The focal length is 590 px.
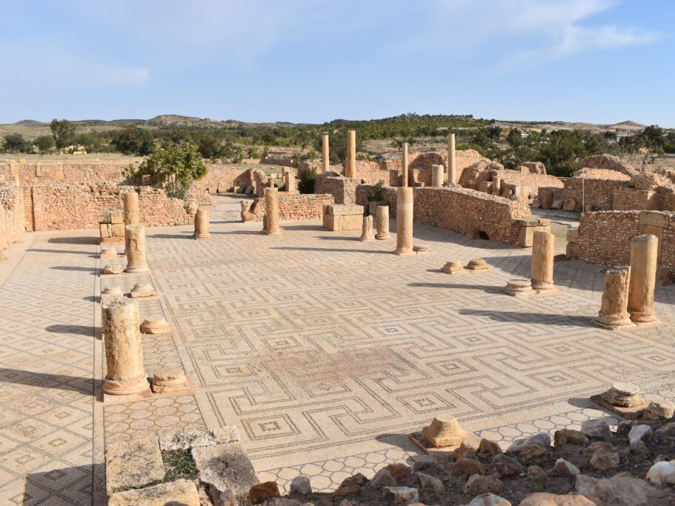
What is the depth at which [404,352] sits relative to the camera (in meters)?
7.44

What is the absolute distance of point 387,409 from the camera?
5.83 m

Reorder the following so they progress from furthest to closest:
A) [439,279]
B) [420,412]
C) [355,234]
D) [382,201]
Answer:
[382,201] → [355,234] → [439,279] → [420,412]

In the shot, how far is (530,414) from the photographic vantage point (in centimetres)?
571

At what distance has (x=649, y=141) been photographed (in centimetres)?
5003

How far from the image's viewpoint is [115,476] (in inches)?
153

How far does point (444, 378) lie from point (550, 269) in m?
4.81

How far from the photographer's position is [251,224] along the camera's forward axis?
1983 cm

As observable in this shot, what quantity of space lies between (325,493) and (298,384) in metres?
2.64

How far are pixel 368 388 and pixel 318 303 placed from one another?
3546 mm

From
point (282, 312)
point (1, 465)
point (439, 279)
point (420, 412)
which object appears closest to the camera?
point (1, 465)

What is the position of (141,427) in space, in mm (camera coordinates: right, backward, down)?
(-1810, -5465, 1606)

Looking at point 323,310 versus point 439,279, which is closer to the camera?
point 323,310

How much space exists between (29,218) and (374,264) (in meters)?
11.6

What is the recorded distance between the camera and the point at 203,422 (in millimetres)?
5553

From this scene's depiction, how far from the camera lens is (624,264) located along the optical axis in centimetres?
1191

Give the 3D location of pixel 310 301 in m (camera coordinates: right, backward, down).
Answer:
(-0.46, -9.86, 0.82)

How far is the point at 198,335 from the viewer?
814 cm

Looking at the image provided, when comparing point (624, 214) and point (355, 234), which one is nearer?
point (624, 214)

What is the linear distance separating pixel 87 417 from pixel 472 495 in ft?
12.7

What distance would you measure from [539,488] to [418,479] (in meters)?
0.79

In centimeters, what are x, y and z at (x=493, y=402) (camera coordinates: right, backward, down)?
(158, -597, 152)

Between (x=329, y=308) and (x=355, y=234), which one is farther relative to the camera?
(x=355, y=234)
